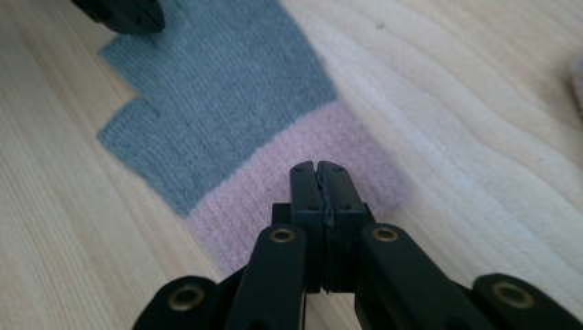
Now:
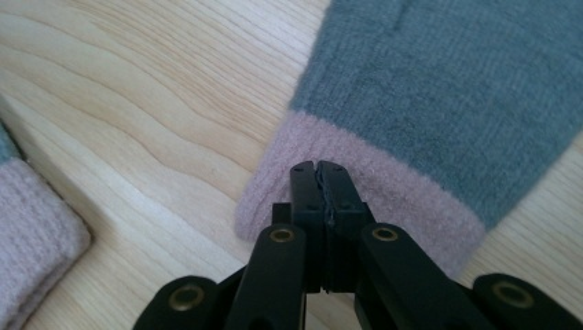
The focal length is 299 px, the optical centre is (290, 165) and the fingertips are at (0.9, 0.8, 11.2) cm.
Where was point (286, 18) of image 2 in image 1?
out of view
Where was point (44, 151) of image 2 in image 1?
[346, 99]
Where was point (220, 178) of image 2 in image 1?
[547, 169]
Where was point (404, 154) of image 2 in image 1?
out of view
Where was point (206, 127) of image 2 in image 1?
[535, 114]
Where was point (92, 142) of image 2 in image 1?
[402, 102]
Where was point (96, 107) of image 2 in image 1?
[410, 69]
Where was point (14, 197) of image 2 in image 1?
[351, 135]
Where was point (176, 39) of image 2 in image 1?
[506, 20]
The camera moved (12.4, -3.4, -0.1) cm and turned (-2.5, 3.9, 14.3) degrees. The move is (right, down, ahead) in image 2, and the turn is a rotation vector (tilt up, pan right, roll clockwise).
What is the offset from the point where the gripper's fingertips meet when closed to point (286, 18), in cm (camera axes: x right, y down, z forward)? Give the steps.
Same point in image 1: out of view, so can't triangulate
Estimated depth ≈ 13.6 cm
Right of the camera = (x − centre x) × depth / focal length = (286 − 290) × 13.6 / 299 = -0.2 cm
Down from the camera = (y − centre y) × depth / focal length = (18 − 165) × 13.6 / 299 = -6.7 cm
Offset = (right, down, depth) − fingertips = (-0.2, -6.7, 13.6) − (0.9, 0.8, 11.2) = (-1.1, -7.5, 2.4) cm
Is that point where the fingertips would close? no
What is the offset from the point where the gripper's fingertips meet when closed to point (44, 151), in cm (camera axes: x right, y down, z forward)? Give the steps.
Same point in image 1: (346, 99)
Lens distortion: small
Without the rotation = (346, 99) rotated by (2.5, -3.9, -14.3) degrees = (306, 77)
Parallax in x = 306 − 44 = 262 px
Pixels from centre = 306 − 290 = 16 px
Depth = (focal length × move right − pixels from centre × move ahead) / parallax = (299 × 12.4 − 16 × (-0.1)) / 262 = (3707.6 − (-1.6)) / 262 = 3709.2 / 262 = 14.2 cm
Right of the camera = (x − centre x) × depth / focal length = (44 − 290) × 14.2 / 299 = -11.7 cm
Down from the camera = (y − centre y) × depth / focal length = (151 − 165) × 14.2 / 299 = -0.7 cm
Offset = (right, down, depth) − fingertips = (-11.7, -0.7, 14.2) − (0.9, 0.8, 11.2) = (-12.6, -1.5, 3.0) cm
Is that point where the fingertips would close? no
